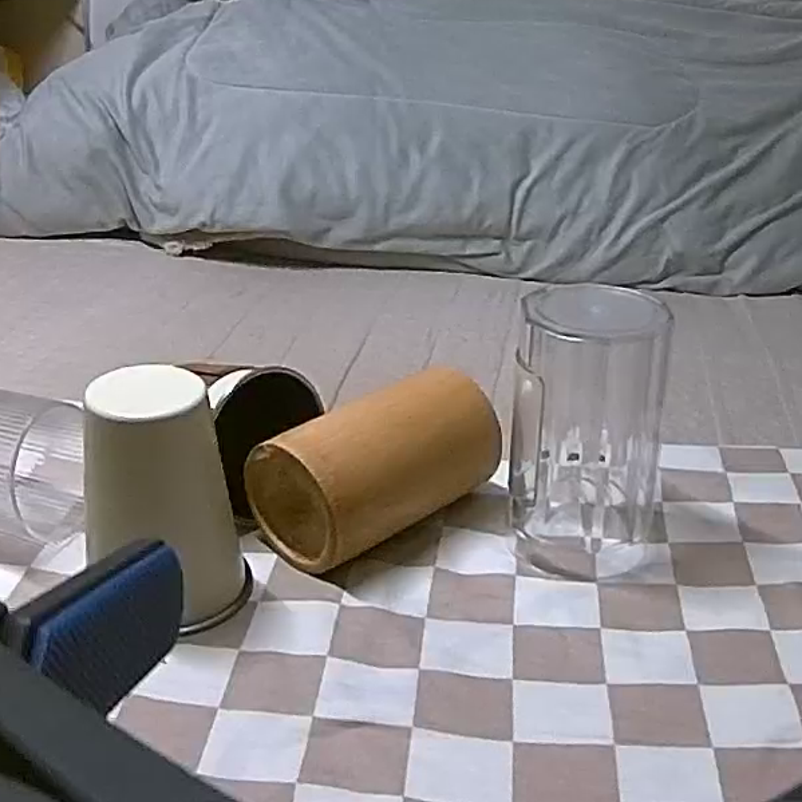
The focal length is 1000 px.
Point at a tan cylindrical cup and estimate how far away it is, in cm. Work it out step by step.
Pixel: (398, 454)
Opposite edges: (258, 525), (491, 408)
Apparent size = sqrt((491 - 258)^2 + (525 - 408)^2) = 261 px
Actual size: about 13.1 cm
Depth = focal length * actual size / apparent size = 1000 * 13.1 / 261 = 50.2 cm
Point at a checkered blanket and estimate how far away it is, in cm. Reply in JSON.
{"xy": [435, 678], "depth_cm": 39.0}
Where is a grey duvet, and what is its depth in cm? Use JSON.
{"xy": [509, 115], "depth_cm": 114.2}
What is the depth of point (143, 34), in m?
1.182
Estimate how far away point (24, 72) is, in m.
1.423
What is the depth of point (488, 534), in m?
0.494
